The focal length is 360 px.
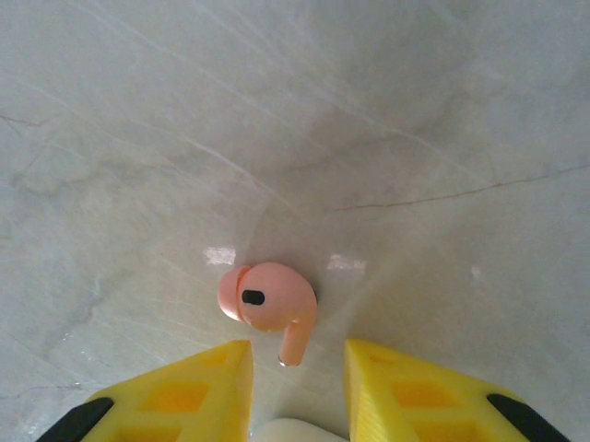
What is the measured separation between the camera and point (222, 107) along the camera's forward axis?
0.07 meters

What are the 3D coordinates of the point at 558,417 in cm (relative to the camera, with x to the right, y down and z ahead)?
(6.7, 4.9, 9.0)

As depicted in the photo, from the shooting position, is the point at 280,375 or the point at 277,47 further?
the point at 280,375

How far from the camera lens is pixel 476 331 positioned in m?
0.08

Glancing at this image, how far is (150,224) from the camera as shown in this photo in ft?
0.29

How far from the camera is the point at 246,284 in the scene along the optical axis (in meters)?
0.08

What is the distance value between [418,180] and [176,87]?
0.165 ft

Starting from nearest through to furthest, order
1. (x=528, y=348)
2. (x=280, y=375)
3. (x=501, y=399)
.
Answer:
(x=501, y=399) → (x=528, y=348) → (x=280, y=375)

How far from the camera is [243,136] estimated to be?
2.85 inches

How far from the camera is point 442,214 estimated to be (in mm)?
71

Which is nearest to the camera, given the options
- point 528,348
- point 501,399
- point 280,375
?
point 501,399

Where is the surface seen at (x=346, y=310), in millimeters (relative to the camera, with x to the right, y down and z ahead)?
(14, 22, 88)

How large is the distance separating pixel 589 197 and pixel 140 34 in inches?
3.42

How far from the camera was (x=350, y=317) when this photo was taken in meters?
0.09

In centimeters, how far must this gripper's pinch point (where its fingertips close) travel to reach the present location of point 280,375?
1.6

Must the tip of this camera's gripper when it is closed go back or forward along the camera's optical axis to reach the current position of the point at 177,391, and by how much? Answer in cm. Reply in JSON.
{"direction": "back", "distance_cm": 2.1}

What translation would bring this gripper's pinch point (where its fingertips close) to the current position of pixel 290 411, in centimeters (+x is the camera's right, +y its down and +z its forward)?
(-0.1, 2.4, 2.0)

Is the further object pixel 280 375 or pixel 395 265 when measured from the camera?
pixel 280 375

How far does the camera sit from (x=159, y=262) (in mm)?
94

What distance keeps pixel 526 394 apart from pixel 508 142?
6.6 cm

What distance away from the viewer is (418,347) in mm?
89

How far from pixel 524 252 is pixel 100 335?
0.392 ft

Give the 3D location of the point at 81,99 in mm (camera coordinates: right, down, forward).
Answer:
(-44, -26, 76)

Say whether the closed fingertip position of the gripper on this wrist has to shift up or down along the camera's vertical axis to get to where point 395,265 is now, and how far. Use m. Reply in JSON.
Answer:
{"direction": "up", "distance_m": 0.026}

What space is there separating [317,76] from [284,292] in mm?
46

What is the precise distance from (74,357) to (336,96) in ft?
0.41
